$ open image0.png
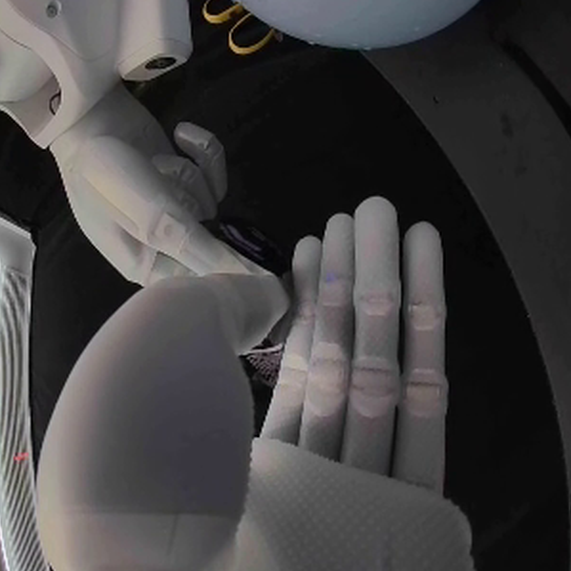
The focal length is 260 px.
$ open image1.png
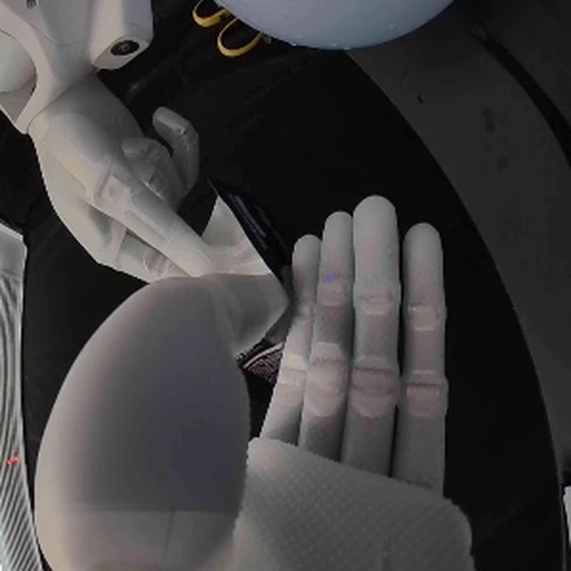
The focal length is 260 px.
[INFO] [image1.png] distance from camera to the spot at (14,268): 944 millimetres
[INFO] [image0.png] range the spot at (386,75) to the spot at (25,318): 1676 millimetres
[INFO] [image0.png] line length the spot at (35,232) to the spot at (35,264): 201 millimetres
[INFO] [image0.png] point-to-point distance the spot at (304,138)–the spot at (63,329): 1099 millimetres
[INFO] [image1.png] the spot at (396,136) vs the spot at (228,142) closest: The spot at (396,136)
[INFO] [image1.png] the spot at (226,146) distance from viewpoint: 726 millimetres
